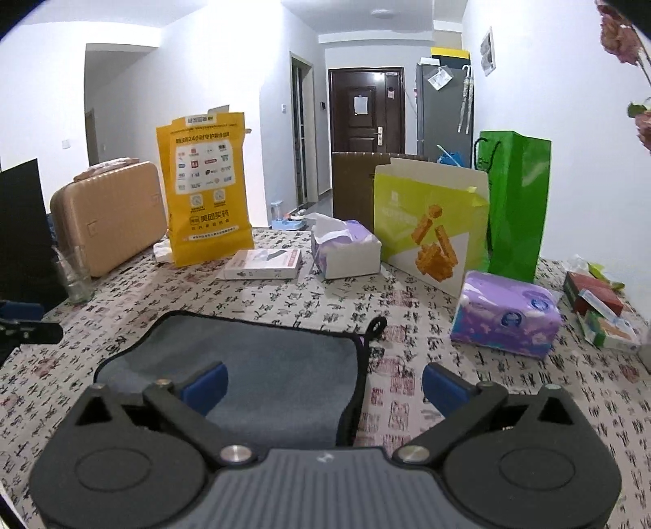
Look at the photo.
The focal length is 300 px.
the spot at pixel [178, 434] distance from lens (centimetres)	6.3
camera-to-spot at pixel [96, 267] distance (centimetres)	53.7
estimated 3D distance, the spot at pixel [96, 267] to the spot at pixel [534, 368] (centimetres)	82.5
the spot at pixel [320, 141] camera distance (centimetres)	418.1
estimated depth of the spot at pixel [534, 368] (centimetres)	29.8
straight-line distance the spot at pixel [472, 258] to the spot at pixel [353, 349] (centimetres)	23.3
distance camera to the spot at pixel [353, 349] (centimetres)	33.5
